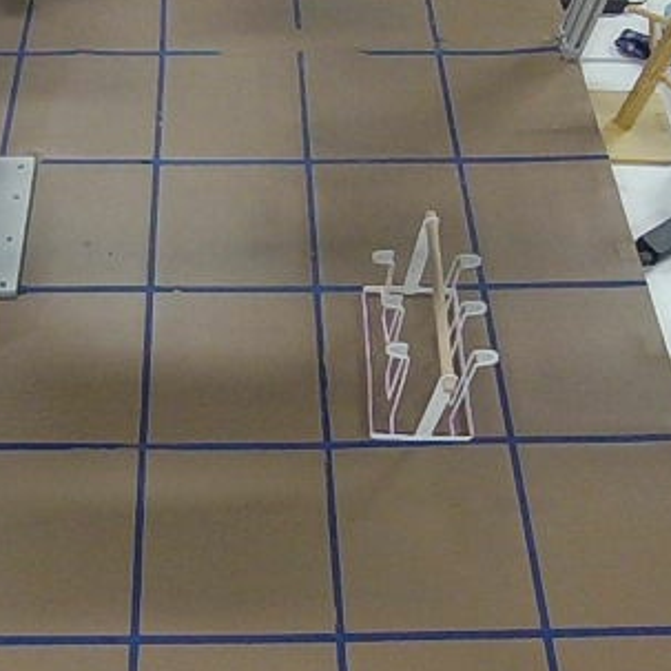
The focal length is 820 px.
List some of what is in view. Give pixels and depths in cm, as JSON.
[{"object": "white wire cup rack", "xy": [421, 364], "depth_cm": 111.5}, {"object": "wooden mug tree stand", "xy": [636, 122], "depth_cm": 140.6}]
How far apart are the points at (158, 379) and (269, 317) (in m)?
0.18
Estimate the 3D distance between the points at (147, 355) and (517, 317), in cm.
52.2
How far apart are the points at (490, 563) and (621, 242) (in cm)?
54.3
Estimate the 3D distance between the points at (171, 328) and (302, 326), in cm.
18.4
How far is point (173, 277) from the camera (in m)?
1.19
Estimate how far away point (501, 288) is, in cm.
117.7
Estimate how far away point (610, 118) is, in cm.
142.1
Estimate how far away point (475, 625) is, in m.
0.95
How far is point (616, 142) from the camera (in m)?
1.39
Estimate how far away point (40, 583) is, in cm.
97.9
